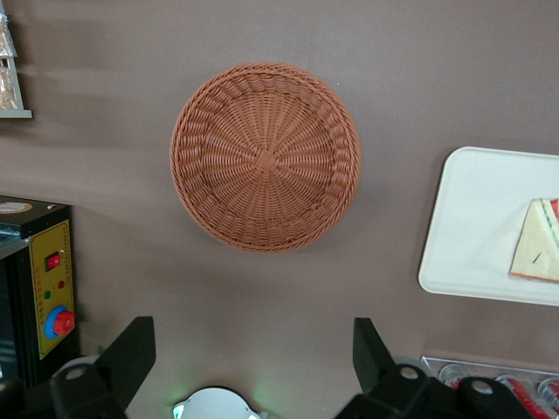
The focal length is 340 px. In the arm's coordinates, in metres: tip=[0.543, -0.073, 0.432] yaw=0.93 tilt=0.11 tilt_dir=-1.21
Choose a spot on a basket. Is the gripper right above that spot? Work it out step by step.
Basket: at (266, 158)
Going straight down, the gripper lands at: (287, 180)
Gap right in the picture ≈ -0.034 m
Gap up in the picture ≈ 0.038 m
Picture right, in the arm's axes = (cos(yaw), sin(yaw)) = (cos(0.93), sin(0.93)) = (0.598, 0.802)
Picture up, in the arm's axes = (-sin(yaw), cos(yaw)) = (-0.802, 0.598)
Move = gap right × picture right + gap up × picture up = -0.034 × (0.598, 0.802) + 0.038 × (-0.802, 0.598) = (-0.051, -0.005) m
New position = tip + move = (0.543, -0.073) + (-0.051, -0.005) = (0.492, -0.078) m
Distance to move = √((-0.051)² + (-0.005)²) = 0.051 m
Lined up (within 0.02 m)? 0.051 ≥ 0.02, so no
